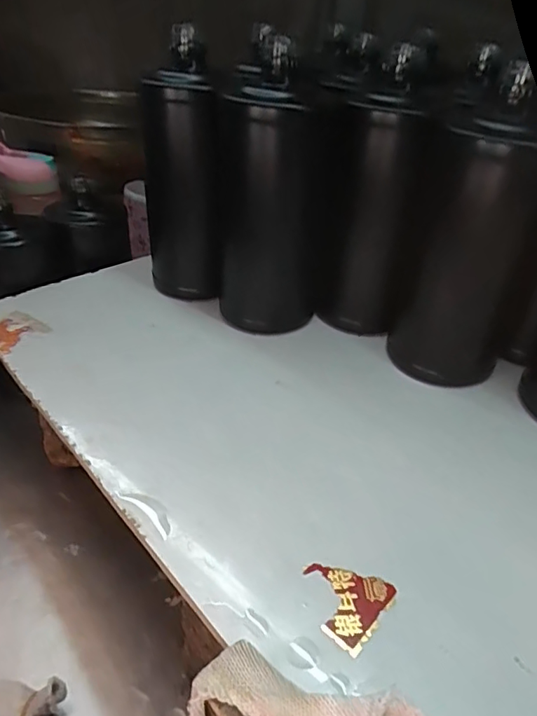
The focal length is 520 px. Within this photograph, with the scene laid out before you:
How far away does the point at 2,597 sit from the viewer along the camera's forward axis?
35.1 cm

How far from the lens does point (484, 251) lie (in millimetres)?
327

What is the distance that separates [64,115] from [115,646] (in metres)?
0.990

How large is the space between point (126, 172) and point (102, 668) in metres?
0.626

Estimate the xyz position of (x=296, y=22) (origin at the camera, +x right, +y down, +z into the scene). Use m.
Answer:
(0.040, -0.471, 0.724)

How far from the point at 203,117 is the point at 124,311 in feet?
0.527

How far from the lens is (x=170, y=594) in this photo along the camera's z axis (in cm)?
35.9

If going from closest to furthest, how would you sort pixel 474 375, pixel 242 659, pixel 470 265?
pixel 242 659
pixel 470 265
pixel 474 375

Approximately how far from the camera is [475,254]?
0.332m

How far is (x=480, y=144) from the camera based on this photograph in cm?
29.1

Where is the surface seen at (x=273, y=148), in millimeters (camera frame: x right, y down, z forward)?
(4, -144, 356)

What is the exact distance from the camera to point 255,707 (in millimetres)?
182

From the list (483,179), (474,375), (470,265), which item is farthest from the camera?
(474,375)

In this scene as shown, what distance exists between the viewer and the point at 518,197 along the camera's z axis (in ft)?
0.985

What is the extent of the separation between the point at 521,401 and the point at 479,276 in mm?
96

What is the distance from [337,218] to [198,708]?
1.078ft

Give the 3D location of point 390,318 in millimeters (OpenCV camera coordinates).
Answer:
(95, -31, 403)

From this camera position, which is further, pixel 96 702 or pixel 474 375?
pixel 474 375

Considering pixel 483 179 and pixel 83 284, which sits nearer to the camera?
pixel 483 179

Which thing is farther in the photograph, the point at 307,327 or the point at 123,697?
the point at 307,327

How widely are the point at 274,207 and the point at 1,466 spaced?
319 millimetres

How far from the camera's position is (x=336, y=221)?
403mm

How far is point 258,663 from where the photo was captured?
19.3cm
